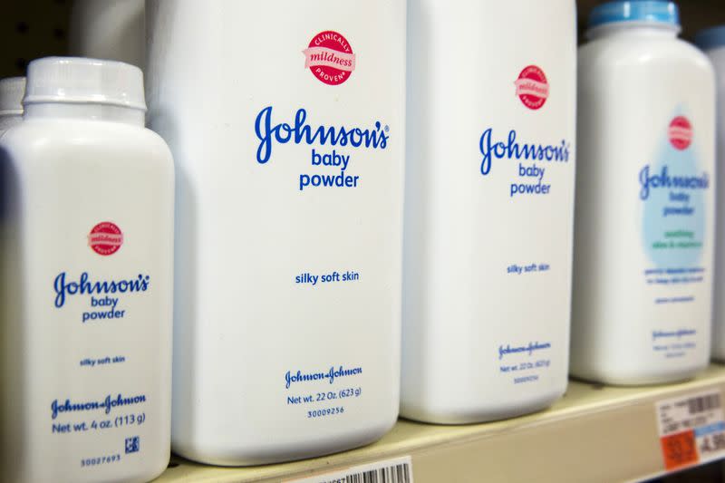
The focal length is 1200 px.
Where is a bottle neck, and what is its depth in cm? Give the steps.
Location: (85, 112)
Edges: (25, 109), (144, 116)
Size in the image = √((144 - 25)² + (116 - 109)²) = 119 px
Real size ≈ 4.0 cm
Depth = focal length × real size / size in the image = 1200 × 4.0 / 119 = 40.3 cm
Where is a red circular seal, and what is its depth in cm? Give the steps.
Location: (330, 57)
Edges: (317, 33), (343, 82)
Size in the image = √((343 - 317)² + (82 - 33)²) = 55 px
Real size ≈ 2.0 cm
Depth = focal length × real size / size in the image = 1200 × 2.0 / 55 = 43.6 cm
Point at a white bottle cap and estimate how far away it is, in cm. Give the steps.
Location: (84, 82)
Edges: (28, 79), (142, 86)
Size in the image = √((142 - 28)² + (86 - 79)²) = 114 px
Real size ≈ 3.8 cm
Depth = focal length × real size / size in the image = 1200 × 3.8 / 114 = 40.0 cm
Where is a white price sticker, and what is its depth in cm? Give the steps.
Location: (368, 473)
Edges: (287, 482), (411, 468)
Size in the image = √((411 - 287)² + (482 - 468)²) = 125 px
Real size ≈ 4.7 cm
Depth = focal length × real size / size in the image = 1200 × 4.7 / 125 = 45.1 cm
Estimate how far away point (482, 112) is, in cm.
49.0
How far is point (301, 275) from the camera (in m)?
0.438
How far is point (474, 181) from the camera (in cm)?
48.9
